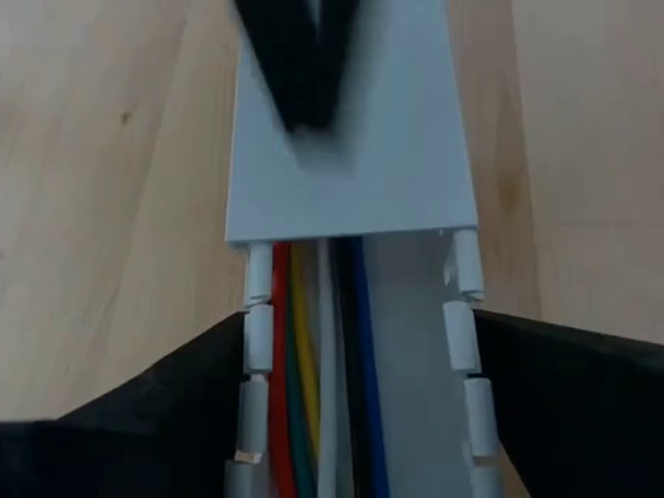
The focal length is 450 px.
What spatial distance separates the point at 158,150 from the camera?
0.162 meters

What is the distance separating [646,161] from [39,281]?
198 millimetres

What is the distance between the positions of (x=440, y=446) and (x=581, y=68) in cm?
13.0

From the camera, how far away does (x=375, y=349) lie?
11.7cm

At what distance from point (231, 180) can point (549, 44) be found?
0.419ft

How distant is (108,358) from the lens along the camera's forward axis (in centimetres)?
13.5

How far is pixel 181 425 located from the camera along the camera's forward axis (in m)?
0.059

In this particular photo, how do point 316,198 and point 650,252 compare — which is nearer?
point 316,198

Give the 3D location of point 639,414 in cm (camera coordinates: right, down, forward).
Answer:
(4.1, 2.2, 5.9)

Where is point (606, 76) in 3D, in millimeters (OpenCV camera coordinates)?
(90, -57, 149)

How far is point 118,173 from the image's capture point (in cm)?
16.0

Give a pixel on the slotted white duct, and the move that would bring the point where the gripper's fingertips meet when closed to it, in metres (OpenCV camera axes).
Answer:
(352, 154), offset (-0.003, -0.040, -0.014)

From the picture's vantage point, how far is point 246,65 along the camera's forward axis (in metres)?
0.105

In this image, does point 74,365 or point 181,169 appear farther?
point 181,169

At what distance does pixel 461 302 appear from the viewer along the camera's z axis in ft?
0.304

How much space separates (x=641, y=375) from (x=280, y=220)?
0.065 metres

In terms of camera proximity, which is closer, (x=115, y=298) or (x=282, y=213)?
(x=282, y=213)

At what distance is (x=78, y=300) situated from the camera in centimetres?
14.3
